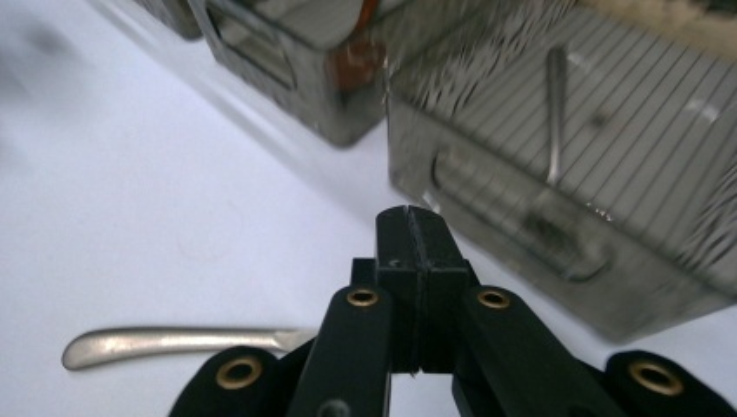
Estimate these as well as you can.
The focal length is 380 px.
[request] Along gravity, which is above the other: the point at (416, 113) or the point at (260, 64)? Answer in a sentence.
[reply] Of the point at (416, 113) and the point at (260, 64), the point at (416, 113) is higher.
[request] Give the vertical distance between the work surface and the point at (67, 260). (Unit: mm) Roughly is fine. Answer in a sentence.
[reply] Relative to the work surface, the height of the point at (67, 260) is 0 mm.
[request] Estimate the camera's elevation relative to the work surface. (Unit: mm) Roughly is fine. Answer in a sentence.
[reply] The camera is 191 mm above the work surface.
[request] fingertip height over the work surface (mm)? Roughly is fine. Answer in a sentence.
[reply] The fingertips are 90 mm off the work surface.
